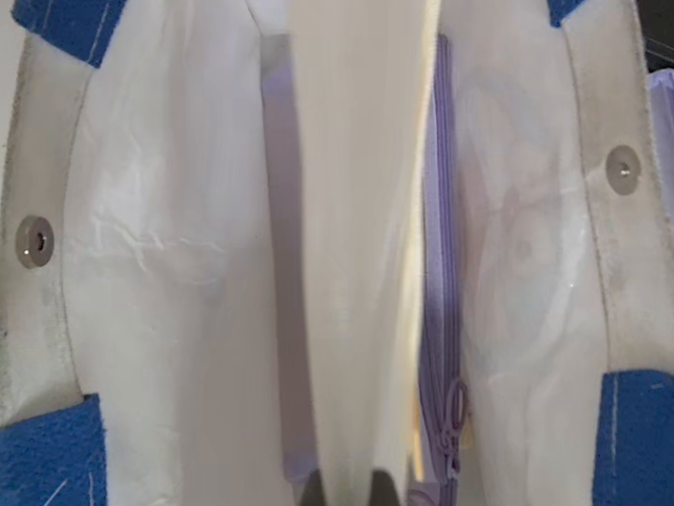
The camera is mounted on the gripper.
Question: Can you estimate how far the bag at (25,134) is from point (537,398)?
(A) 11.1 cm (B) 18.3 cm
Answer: B

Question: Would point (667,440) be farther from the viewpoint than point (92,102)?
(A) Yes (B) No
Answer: B

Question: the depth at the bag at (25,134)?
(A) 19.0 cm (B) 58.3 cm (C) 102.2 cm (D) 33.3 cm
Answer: A

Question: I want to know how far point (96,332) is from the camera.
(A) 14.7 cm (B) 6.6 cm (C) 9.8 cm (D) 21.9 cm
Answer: D

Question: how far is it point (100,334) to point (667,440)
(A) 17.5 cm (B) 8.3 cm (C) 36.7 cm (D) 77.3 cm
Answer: A

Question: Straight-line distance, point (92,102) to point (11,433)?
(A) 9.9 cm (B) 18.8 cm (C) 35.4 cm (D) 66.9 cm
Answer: A

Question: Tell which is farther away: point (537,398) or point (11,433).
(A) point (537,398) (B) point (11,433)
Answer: A

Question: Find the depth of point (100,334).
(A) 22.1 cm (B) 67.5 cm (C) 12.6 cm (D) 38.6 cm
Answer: A

